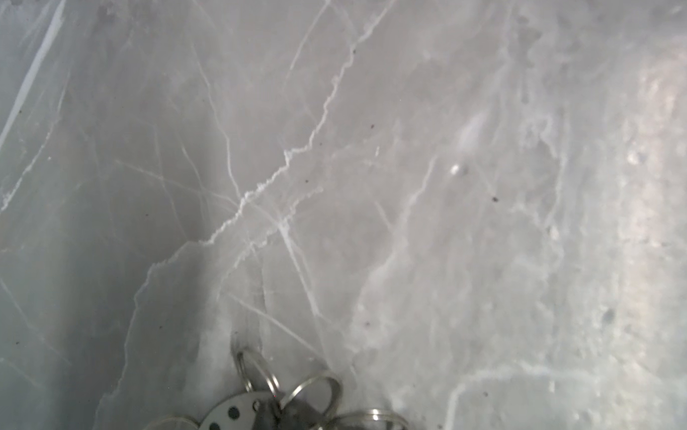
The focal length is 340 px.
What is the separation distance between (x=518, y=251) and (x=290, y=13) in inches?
3.67

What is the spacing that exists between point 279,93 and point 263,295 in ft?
0.20

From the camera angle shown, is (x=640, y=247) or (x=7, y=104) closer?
(x=640, y=247)

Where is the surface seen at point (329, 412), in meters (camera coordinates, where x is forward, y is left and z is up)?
(0.103, 0.005, -0.057)

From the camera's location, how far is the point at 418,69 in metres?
0.10

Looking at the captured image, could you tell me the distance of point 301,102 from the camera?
0.11 metres

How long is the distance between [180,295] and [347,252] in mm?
59

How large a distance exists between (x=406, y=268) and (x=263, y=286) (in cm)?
4.5

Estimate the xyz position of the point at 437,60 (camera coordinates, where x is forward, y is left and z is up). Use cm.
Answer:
(10.3, -2.5, 4.0)

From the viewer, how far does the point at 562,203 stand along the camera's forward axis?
0.325ft

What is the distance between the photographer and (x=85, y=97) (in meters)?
0.12

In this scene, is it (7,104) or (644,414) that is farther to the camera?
(7,104)

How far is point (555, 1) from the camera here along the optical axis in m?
0.10

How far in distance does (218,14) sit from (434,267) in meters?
0.10

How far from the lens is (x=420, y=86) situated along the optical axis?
10.3cm

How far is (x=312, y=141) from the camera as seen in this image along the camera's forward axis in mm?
106

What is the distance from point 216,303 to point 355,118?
72 millimetres

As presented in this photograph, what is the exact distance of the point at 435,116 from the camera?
103mm

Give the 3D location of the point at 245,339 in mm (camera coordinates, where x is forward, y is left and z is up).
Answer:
(106, 33, -39)

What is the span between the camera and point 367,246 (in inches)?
4.07
